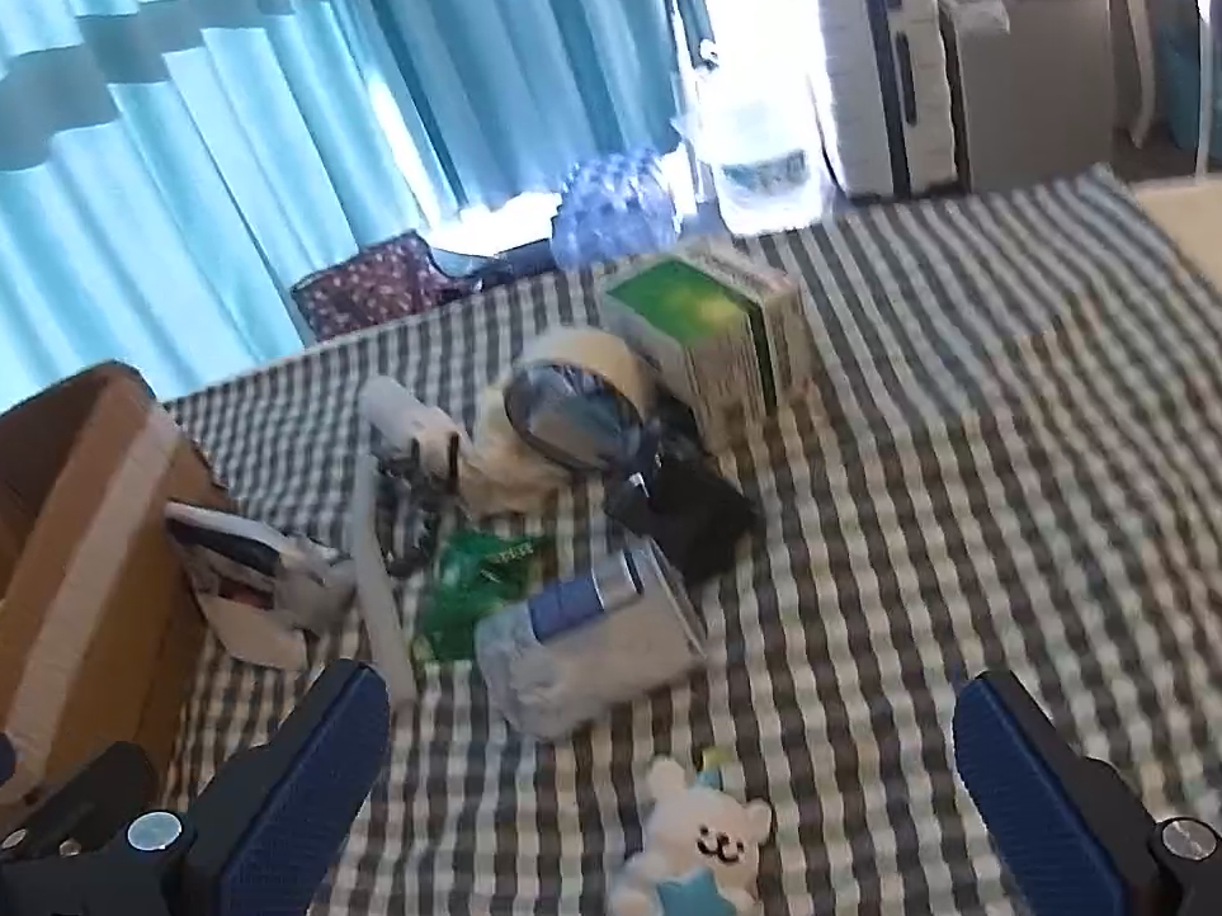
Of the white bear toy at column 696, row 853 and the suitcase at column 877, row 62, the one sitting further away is the suitcase.
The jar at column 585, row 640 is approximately 57 mm in width.
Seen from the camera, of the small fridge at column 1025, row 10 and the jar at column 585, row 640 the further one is the small fridge.
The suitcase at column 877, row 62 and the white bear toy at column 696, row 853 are 1586 mm apart.
